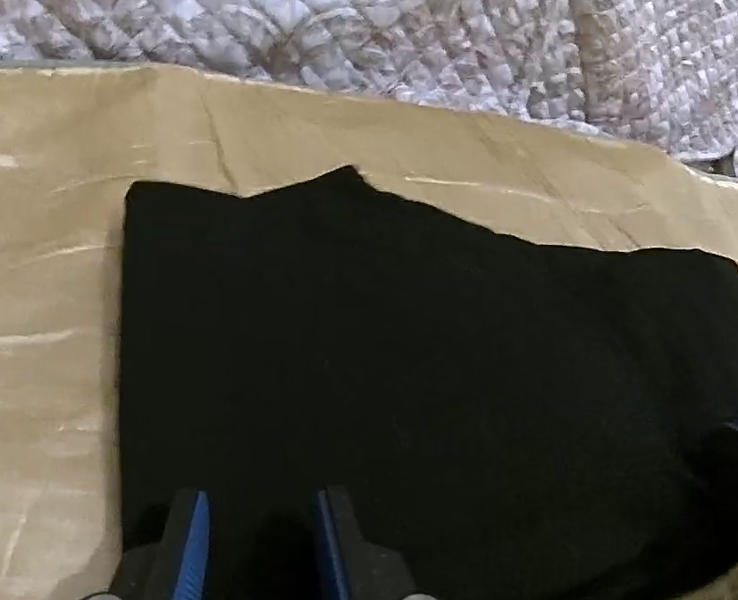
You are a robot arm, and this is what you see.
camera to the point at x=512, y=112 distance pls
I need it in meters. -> 0.633 meters
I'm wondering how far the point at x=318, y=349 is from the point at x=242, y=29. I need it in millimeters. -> 384 millimeters
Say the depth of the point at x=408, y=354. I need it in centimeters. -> 18.1 centimeters
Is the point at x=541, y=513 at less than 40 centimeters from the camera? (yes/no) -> Yes
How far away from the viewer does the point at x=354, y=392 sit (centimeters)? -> 16.3 centimeters
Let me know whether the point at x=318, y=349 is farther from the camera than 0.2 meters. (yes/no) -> No
